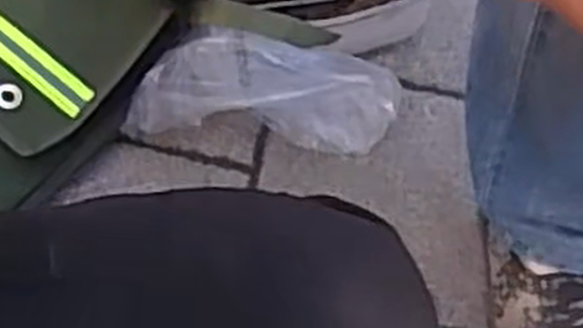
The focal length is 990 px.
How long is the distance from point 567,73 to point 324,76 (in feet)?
0.878

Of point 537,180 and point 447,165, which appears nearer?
point 537,180

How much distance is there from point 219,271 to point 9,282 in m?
0.117

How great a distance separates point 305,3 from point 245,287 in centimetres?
52.1

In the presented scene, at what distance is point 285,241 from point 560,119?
0.255 meters

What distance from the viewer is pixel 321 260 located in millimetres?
587

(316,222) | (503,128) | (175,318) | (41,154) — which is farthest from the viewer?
(41,154)

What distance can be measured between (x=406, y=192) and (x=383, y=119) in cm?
7.7

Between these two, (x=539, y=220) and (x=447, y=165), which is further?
(x=447, y=165)

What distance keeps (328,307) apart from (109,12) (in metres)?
0.481

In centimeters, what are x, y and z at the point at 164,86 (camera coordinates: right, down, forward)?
(-12.0, -7.4, 93.1)

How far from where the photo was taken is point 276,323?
1.856ft

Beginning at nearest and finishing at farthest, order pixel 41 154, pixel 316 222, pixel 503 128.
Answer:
1. pixel 316 222
2. pixel 503 128
3. pixel 41 154

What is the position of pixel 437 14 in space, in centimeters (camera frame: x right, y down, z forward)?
(15.9, -16.3, 107.1)

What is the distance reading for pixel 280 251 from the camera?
0.588 m

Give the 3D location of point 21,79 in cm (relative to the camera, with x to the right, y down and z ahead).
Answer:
(-25.9, -8.1, 94.7)

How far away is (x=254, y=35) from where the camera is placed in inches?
35.73

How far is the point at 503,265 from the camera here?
89.7 centimetres

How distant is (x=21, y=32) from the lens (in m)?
0.968

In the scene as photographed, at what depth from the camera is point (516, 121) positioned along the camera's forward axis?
0.752 m

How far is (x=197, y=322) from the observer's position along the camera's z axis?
0.564 metres

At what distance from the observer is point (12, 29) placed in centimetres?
97.1

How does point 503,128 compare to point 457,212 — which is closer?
point 503,128
